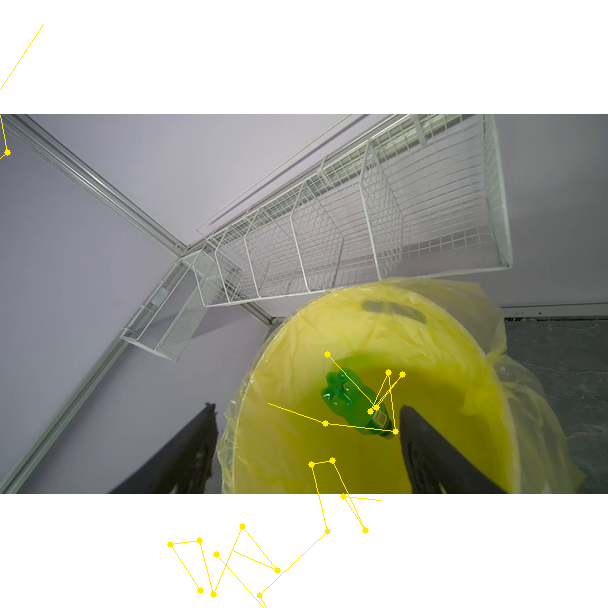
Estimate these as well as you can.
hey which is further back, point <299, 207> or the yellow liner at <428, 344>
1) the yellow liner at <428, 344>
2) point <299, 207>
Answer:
2
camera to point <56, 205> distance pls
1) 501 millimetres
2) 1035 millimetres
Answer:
1
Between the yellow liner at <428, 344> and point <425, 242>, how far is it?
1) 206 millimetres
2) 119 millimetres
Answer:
1
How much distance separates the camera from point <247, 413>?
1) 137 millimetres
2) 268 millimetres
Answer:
2
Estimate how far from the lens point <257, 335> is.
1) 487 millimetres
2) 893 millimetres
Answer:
2
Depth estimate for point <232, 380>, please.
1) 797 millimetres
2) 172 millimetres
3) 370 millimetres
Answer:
1
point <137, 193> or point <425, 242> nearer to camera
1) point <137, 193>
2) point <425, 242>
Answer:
2
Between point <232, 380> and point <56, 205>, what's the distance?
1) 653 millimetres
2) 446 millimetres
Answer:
1
